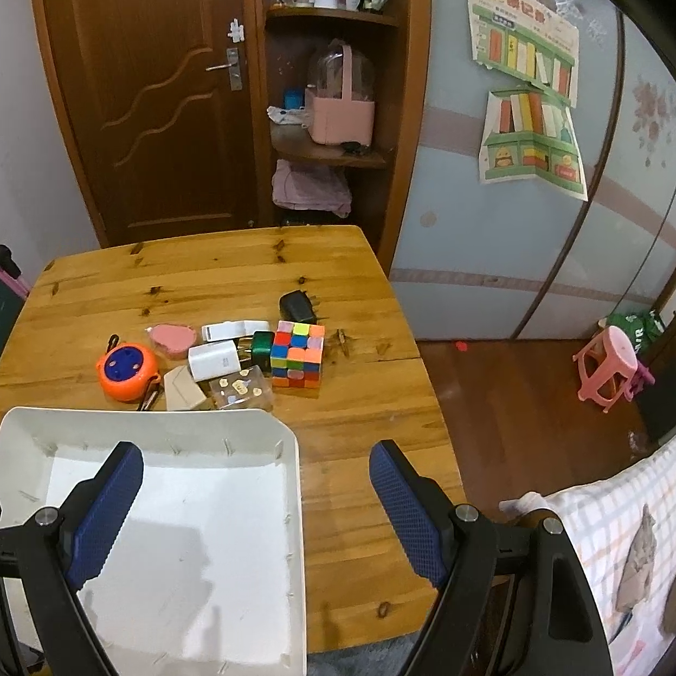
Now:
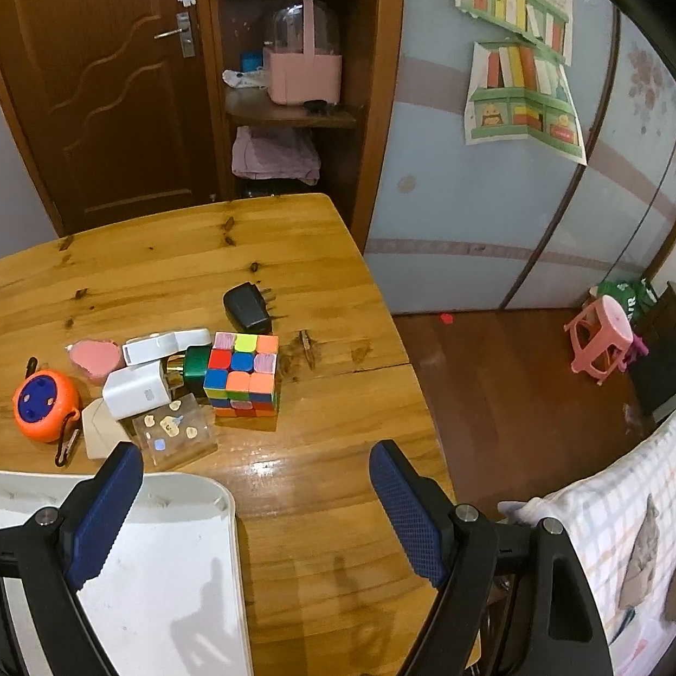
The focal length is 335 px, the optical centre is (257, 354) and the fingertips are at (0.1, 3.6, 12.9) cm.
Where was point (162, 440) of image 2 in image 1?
[234, 397]
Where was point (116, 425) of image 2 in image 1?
[194, 386]
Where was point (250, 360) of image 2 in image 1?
[304, 340]
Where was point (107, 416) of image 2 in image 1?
[187, 378]
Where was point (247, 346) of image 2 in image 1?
[302, 331]
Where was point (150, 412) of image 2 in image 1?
[224, 376]
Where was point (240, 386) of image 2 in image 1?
[298, 357]
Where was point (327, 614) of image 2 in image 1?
[356, 543]
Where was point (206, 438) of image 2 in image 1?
[267, 399]
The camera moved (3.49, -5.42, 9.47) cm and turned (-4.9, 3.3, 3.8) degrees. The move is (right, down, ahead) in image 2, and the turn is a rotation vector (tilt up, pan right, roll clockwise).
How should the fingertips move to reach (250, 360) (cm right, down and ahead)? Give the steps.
Match in image 1: (304, 340)
Lens distortion: small
Without the rotation = (304, 340) rotated by (4.9, -3.3, -3.8) degrees = (283, 309)
Shift in y = 309 − 360 = -51 px
Pixels from centre = 309 − 354 = -45 px
Depth = (focal length × move down − pixels from centre × move ahead) ÷ shift = (335 × (-5.42) − (-45) × 9.47) ÷ (-51) = (-1815.7 − (-426.15)) ÷ (-51) = -1389.55 ÷ (-51) = 27.2 cm
Right of the camera = (x − centre x) × depth ÷ focal length = (250 − 257) × 27.2 ÷ 335 = -0.6 cm
Down from the camera = (y − centre y) × depth ÷ focal length = (360 − 354) × 27.2 ÷ 335 = 0.5 cm
Offset = (right, down, depth) − fingertips = (-0.6, 0.5, 27.2) − (0.1, 3.6, 12.9) = (-0.7, -3.1, 14.3) cm
Between the fingers? no
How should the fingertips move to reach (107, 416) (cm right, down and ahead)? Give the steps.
Match in image 1: (187, 378)
Lens distortion: too large to triangulate
Depth by eye ≈ 28.0 cm
Right of the camera ≈ -13.6 cm
Down from the camera ≈ 5.6 cm
Offset = (right, down, depth) − fingertips = (-13.6, 5.6, 28.0) − (0.1, 3.6, 12.9) = (-13.7, 2.0, 15.1) cm
Between the fingers? no
